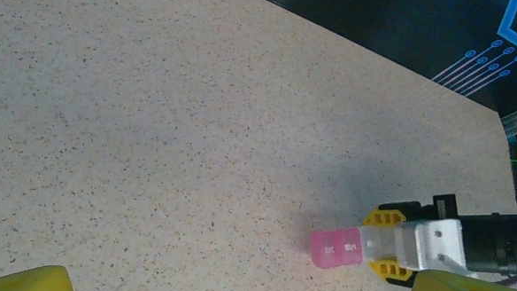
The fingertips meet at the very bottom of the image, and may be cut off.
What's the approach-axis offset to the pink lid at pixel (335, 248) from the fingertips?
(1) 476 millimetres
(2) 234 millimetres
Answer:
(2) 234 millimetres
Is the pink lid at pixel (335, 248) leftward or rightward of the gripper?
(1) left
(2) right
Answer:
(2) right
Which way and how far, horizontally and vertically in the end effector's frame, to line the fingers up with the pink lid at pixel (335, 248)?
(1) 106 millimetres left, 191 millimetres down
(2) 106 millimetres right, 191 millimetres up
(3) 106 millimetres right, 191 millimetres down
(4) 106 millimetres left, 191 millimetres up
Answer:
(3) 106 millimetres right, 191 millimetres down
